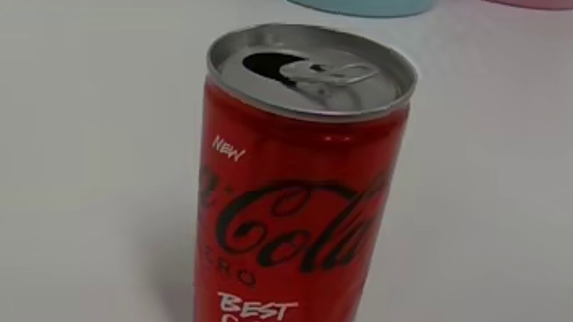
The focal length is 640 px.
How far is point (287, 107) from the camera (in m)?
0.14
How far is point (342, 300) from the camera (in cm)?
17.7
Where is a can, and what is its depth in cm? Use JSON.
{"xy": [300, 156], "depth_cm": 14.6}
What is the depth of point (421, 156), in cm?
31.9
